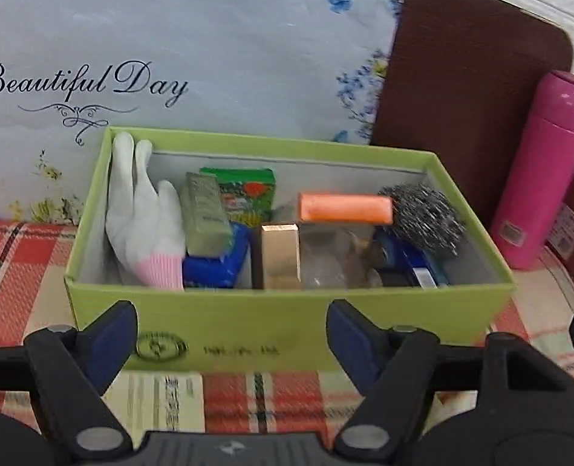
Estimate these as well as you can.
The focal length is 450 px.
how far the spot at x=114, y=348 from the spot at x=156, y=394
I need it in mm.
Roughly 149 millimetres.
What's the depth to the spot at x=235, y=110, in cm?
About 33.8 centimetres.
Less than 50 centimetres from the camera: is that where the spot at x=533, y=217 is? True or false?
True
